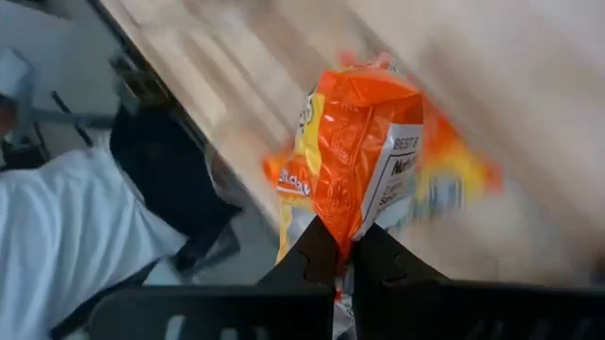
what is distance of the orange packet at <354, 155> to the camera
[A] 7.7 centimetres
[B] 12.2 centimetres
A
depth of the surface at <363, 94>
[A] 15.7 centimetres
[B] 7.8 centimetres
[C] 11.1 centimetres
B
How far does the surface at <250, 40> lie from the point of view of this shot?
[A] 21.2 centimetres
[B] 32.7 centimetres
B
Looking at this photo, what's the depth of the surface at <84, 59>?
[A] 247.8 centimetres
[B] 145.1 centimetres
B
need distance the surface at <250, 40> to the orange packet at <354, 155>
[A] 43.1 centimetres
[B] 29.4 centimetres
B
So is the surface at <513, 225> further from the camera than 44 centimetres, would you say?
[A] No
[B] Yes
A
